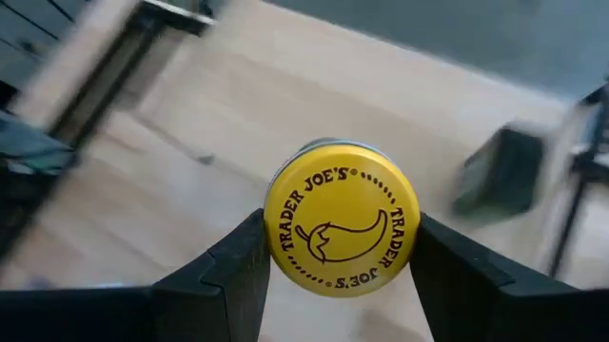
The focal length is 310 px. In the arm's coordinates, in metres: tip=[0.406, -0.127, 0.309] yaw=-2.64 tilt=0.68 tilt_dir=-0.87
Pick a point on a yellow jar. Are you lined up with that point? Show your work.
Yellow jar: pixel (340, 228)
Where the gripper would land if it went straight down: (340, 225)
Error right in the picture ~ 0.001 m
Error up in the picture ~ -0.003 m
Picture right, in the arm's axes = (cos(yaw), sin(yaw)) = (cos(-2.64), sin(-2.64)) = (-0.877, -0.481)
Picture up, in the arm's axes = (-sin(yaw), cos(yaw)) = (0.481, -0.877)
Move = error right * picture right + error up * picture up = 0.001 * (-0.877, -0.481) + (-0.003) * (0.481, -0.877) = (-0.002, 0.002) m
New position = tip + move = (0.406, -0.127) + (-0.002, 0.002) = (0.404, -0.125) m
Distance to move = sqrt((-0.002)**2 + 0.002**2) = 0.003 m
Lined up (within 0.02 m)? 0.003 < 0.02, so yes
